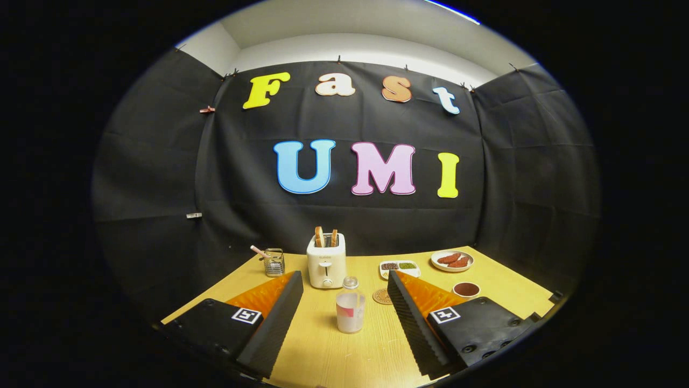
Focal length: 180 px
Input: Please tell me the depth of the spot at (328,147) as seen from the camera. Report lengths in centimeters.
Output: 87.1 cm
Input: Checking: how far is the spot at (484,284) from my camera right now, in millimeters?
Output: 429 mm
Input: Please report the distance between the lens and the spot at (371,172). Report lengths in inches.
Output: 35.4 in
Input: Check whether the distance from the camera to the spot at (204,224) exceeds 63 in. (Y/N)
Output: N
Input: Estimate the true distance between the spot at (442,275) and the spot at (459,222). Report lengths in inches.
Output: 23.6 in
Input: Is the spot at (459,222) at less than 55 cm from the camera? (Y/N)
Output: N
